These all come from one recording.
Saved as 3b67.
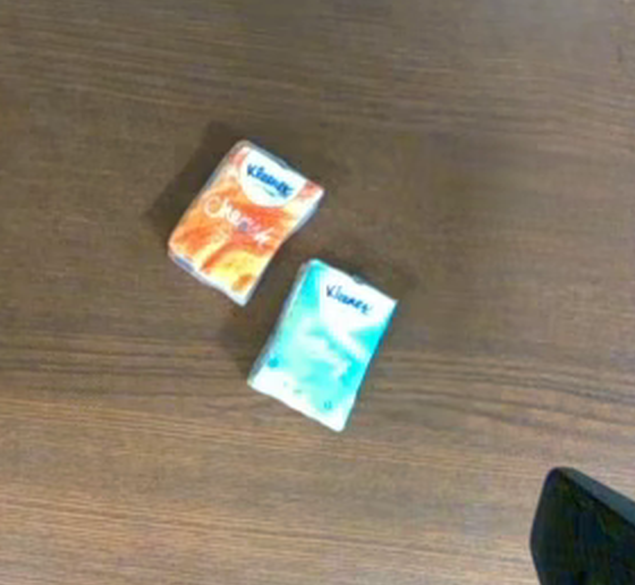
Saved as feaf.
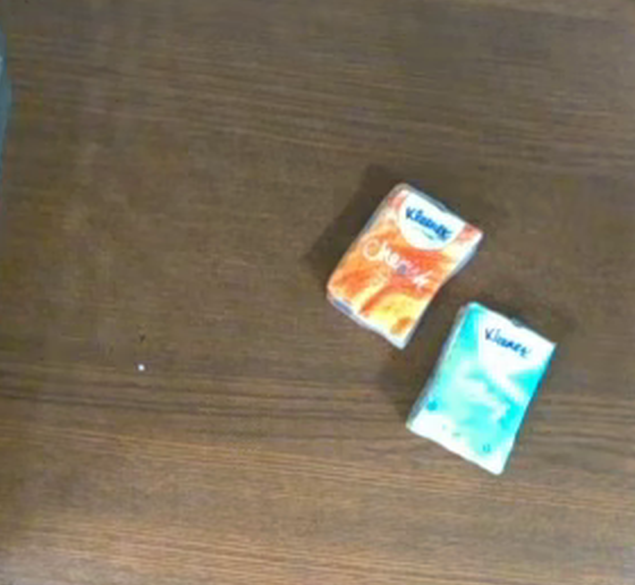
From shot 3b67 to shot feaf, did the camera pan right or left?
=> left
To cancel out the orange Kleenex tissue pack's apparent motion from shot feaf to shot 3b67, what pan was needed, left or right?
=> left
